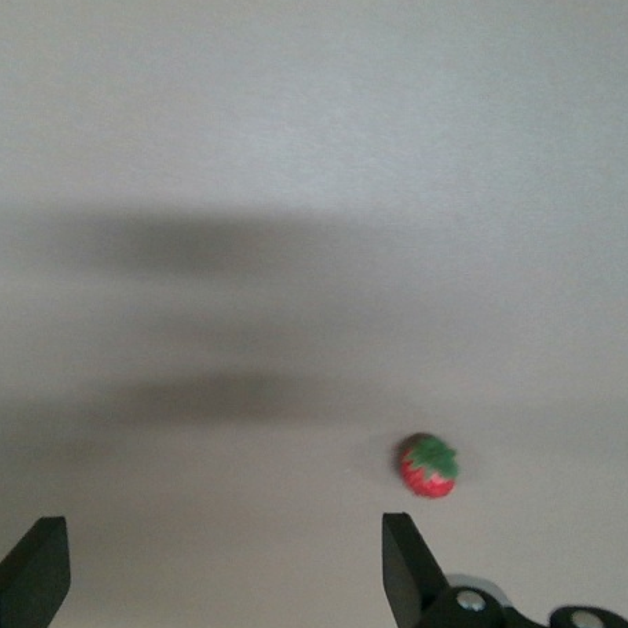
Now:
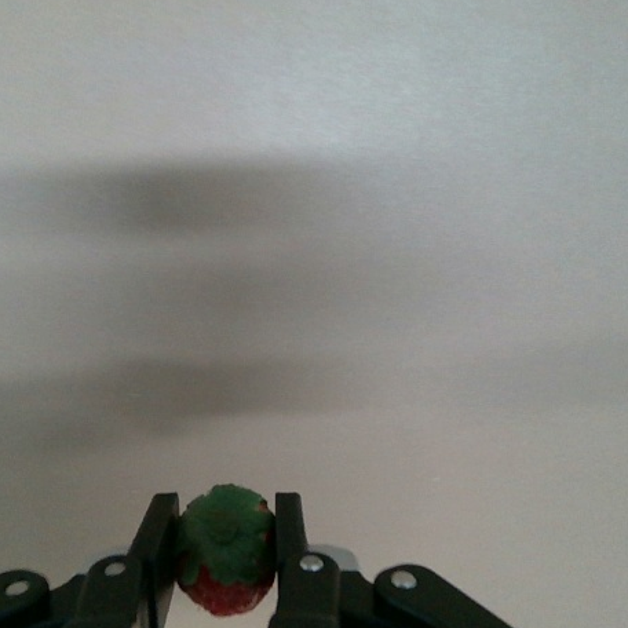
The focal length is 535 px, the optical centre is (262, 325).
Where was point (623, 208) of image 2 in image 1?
[527, 229]
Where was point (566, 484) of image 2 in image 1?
[471, 482]
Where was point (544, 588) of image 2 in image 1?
hidden
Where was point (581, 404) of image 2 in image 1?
[487, 406]
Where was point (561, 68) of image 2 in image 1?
[476, 101]
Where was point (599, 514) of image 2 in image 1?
[501, 514]
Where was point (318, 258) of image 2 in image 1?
[256, 247]
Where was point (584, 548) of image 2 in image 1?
[486, 547]
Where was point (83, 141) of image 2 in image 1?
[56, 122]
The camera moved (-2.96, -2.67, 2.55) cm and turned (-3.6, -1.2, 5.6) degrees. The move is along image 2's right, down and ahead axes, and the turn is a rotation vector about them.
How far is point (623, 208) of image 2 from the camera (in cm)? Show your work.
Same point in image 1: (527, 229)
Lens distortion: small
With the camera's turn undone = (527, 229) rotated by (3.6, 1.2, -5.6) degrees = (533, 166)
Shift in x = 533 - 623 = -90 px
Pixels from centre = 533 - 262 = 271 px
Depth = (focal length * move right - pixels from centre * move ahead) / shift = (535 * (-2.96) - 271 * 2.55) / (-90) = (-1583.6 - 691.05) / (-90) = -2274.65 / (-90) = 25.3 cm
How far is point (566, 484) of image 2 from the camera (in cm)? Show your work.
Same point in image 1: (471, 482)
Lens distortion: small
With the camera's turn undone = (471, 482) rotated by (3.6, 1.2, -5.6) degrees = (493, 426)
Shift in x = 493 - 566 = -73 px
Pixels from centre = 493 - 262 = 231 px
Depth = (focal length * move right - pixels from centre * move ahead) / shift = (535 * (-2.96) - 231 * 2.55) / (-73) = (-1583.6 - 589.05) / (-73) = -2172.65 / (-73) = 29.8 cm
